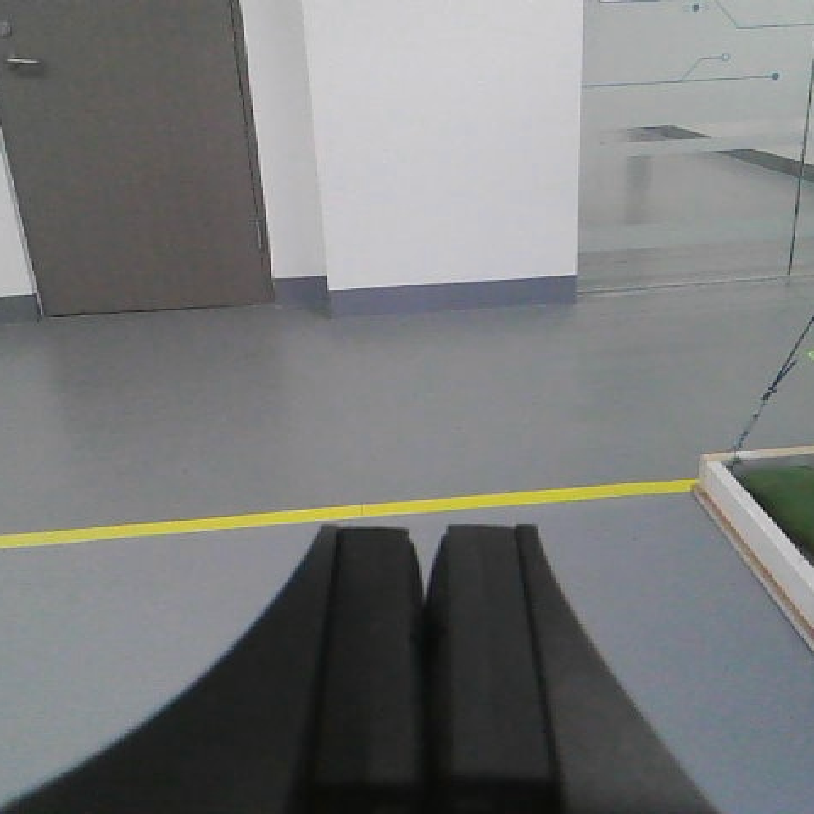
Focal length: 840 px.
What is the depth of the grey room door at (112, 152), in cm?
307.9
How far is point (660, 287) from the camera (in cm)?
333.6
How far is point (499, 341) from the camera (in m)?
2.83
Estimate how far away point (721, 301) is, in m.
3.13
